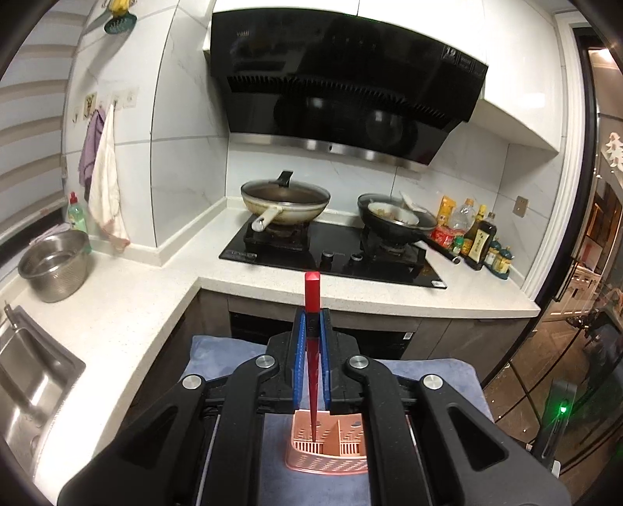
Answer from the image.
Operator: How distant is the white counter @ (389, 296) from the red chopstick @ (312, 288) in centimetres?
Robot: roughly 59.4 centimetres
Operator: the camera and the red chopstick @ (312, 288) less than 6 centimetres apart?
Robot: nope
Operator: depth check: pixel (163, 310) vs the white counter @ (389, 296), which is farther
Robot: the white counter @ (389, 296)
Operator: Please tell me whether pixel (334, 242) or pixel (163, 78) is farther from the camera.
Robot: pixel (334, 242)
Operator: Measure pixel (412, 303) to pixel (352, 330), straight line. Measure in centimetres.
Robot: roughly 19.5 centimetres
